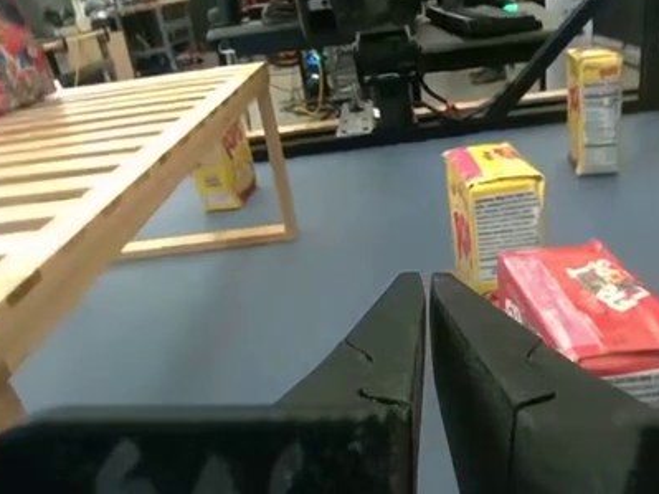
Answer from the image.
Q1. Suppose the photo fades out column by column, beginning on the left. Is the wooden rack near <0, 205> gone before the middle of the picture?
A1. yes

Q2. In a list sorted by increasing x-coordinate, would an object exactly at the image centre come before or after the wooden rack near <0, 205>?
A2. after

